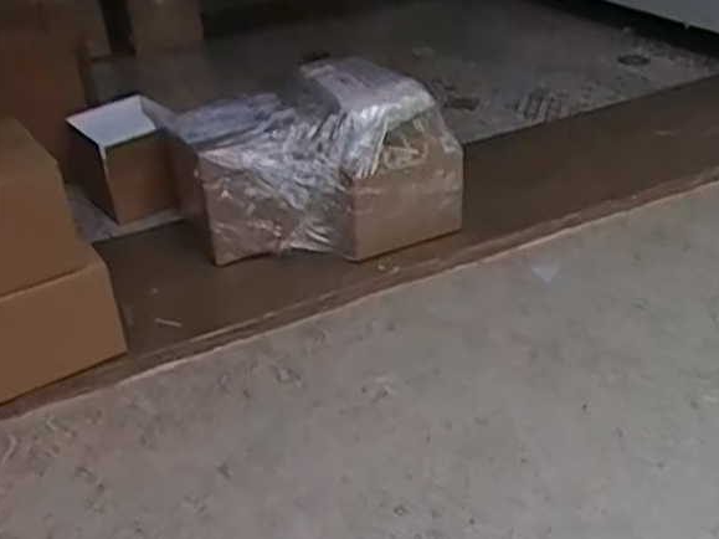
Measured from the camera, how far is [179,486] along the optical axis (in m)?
1.156

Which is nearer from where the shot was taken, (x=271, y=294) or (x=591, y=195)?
(x=271, y=294)

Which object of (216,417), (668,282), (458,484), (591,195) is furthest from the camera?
(591,195)

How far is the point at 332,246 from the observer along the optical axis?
1.555 metres

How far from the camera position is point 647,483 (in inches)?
43.13

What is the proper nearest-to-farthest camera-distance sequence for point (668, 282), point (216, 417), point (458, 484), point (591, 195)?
point (458, 484), point (216, 417), point (668, 282), point (591, 195)

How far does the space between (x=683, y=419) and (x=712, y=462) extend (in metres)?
0.088

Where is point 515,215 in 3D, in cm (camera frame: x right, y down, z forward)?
(35.0, -12.1, 182.7)

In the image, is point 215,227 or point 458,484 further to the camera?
point 215,227

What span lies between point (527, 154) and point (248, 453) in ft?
3.684

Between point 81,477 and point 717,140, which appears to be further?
point 717,140

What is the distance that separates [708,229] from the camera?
5.486 ft

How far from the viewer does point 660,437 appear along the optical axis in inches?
45.79

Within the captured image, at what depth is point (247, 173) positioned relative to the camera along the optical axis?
153.5 cm

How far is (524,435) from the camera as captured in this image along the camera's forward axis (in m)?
1.196

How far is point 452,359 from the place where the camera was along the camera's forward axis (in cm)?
133.3

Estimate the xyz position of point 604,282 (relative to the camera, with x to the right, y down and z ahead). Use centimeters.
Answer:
(45.8, 2.4, 152.3)

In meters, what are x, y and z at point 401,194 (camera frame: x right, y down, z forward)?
(0.080, -0.142, 1.545)

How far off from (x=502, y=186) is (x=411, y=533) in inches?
40.37

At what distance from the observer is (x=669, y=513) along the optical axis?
41.43 inches

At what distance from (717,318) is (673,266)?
0.537ft

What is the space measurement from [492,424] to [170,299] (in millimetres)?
662

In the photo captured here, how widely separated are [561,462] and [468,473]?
0.131 metres
